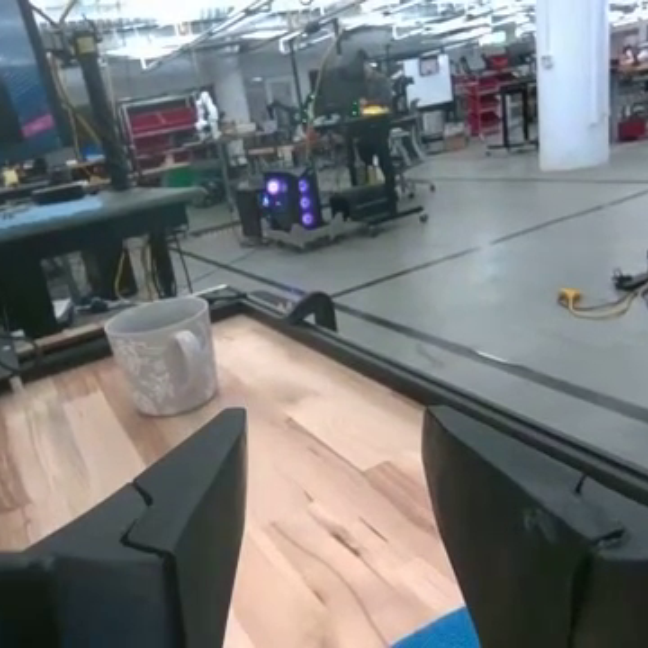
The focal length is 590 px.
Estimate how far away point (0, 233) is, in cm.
100.9
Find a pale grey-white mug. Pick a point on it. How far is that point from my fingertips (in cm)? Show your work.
Where the fingertips would meet: pixel (335, 426), depth ≈ 10.9 cm
Pale grey-white mug: pixel (159, 333), depth ≈ 53.4 cm
Forward = object depth - fingertip depth = 53.4 - 10.9 = 42.5 cm
Right of the fingertips ≈ -12.0 cm
Down from the fingertips ≈ -1.2 cm
Distance = sqrt(forward^2 + right^2 + down^2) = sqrt(42.5^2 + (-12.0)^2 + (-1.2)^2) = 44.2 cm
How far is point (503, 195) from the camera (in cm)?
509.5
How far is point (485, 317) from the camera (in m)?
2.888
